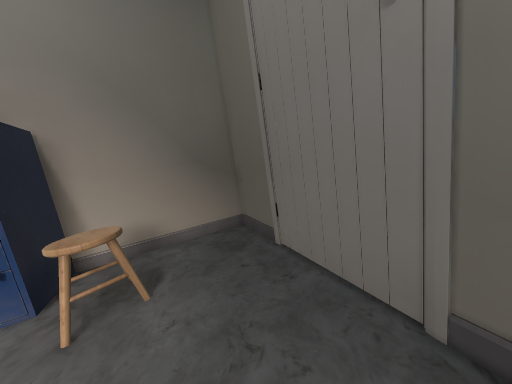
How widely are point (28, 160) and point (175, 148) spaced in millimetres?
822

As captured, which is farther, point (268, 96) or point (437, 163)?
point (268, 96)

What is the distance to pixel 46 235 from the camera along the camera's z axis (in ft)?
3.588

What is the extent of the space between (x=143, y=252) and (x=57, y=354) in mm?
828

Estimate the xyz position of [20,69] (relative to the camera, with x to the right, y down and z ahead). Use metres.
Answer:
(-1.428, -0.743, 1.122)

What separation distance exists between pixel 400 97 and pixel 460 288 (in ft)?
1.746

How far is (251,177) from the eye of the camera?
1.503m

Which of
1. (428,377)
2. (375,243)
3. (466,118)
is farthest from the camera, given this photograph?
(375,243)

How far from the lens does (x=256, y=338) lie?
0.625m

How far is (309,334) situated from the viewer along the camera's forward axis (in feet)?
2.006

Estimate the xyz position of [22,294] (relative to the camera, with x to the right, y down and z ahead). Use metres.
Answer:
(-1.103, 0.484, 0.874)

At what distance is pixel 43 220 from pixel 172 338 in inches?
43.60

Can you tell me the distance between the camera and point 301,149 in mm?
916

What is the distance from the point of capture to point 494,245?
1.362 feet

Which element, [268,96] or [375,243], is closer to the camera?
[375,243]

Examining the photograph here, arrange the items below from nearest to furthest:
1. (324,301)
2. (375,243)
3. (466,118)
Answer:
(466,118) → (375,243) → (324,301)

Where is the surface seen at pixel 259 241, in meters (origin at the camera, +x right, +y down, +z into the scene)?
(0.026, 0.369, 1.381)

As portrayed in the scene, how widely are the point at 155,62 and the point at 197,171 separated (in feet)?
2.888

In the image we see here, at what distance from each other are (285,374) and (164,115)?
66.36 inches

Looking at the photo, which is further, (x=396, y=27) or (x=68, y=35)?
(x=68, y=35)

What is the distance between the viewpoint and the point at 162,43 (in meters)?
1.435

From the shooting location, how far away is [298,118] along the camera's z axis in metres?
0.891

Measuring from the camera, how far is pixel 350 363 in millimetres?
512
